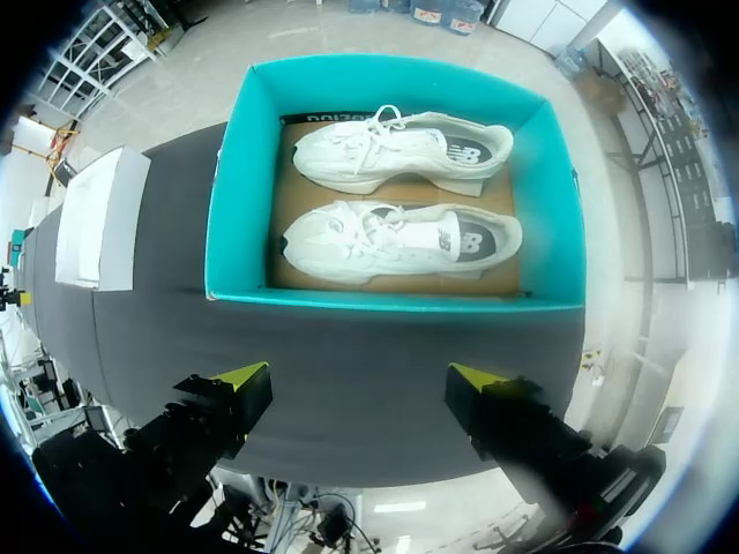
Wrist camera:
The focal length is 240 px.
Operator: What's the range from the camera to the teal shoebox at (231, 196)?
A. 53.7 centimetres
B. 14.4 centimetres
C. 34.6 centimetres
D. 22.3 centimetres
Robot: D.
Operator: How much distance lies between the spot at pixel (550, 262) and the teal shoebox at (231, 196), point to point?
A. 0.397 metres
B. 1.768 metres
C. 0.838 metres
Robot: A.
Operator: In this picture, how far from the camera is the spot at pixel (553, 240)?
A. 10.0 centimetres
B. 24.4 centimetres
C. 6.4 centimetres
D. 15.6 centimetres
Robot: B.
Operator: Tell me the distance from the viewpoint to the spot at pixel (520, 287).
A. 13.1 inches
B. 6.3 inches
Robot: A.
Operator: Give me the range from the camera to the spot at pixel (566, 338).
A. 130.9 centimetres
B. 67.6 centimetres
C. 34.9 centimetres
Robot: C.
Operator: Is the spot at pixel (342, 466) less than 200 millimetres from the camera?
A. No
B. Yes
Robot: A.
